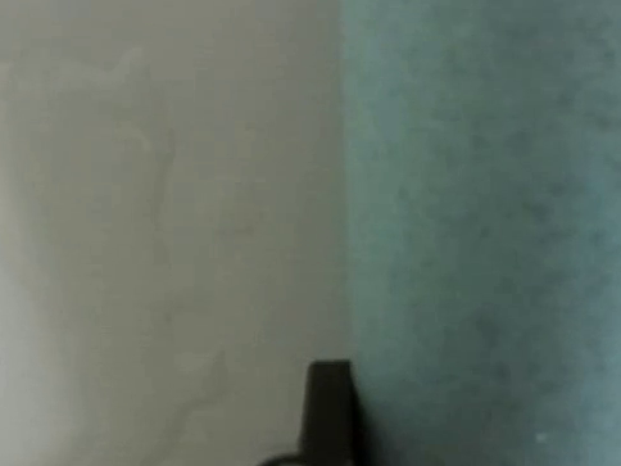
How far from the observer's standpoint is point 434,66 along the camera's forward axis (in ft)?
0.323

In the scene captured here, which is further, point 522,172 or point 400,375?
point 400,375

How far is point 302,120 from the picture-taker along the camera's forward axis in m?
0.176

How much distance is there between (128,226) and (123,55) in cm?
3.0

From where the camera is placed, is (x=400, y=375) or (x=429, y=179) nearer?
(x=429, y=179)

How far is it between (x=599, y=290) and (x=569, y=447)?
0.085ft

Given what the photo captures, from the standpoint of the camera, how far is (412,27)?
9.8 centimetres

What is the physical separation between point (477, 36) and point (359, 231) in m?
0.038

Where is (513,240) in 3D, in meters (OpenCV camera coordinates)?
(0.023, 0.001, 0.104)

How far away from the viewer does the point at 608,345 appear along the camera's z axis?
110mm

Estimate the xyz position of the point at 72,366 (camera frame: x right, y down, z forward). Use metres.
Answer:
(-0.045, 0.025, 0.179)

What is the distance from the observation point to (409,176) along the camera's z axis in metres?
0.108

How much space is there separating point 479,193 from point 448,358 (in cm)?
2.6

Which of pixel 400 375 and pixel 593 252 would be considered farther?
pixel 400 375

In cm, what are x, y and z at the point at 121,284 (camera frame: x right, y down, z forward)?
(-3.5, 1.0, 17.7)

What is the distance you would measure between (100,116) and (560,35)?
0.102 meters

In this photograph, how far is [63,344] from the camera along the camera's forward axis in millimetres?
178

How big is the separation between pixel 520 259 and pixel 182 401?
9.6 centimetres

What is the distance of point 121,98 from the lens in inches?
6.72

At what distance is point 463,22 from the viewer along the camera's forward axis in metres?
0.093

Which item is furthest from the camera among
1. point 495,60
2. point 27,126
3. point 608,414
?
point 27,126

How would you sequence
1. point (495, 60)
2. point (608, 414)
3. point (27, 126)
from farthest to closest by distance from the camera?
point (27, 126) > point (608, 414) > point (495, 60)

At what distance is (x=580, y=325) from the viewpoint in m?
0.108
